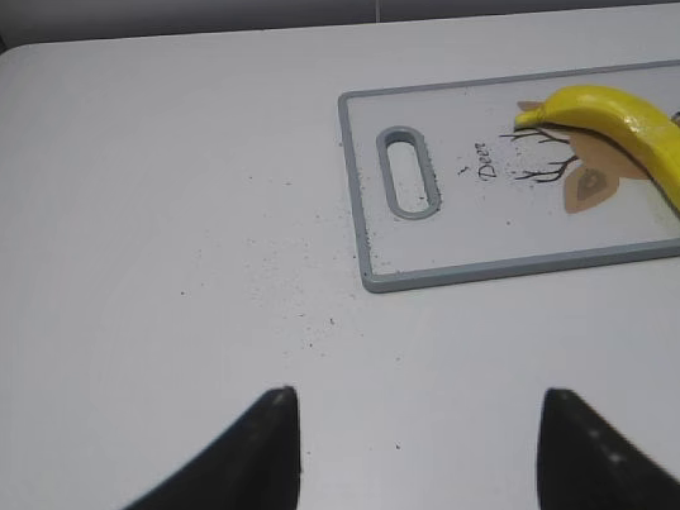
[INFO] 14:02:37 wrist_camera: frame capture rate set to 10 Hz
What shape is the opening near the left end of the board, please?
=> A long oval with rounded ends
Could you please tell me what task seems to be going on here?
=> The gripper seems to be working with the items on the table, perhaps to pick one up or put one down.
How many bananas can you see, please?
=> One banana
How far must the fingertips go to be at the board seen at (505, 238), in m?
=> approximately 0.342 m
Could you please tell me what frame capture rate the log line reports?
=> The log line reports a frame capture rate of 10 Hz.
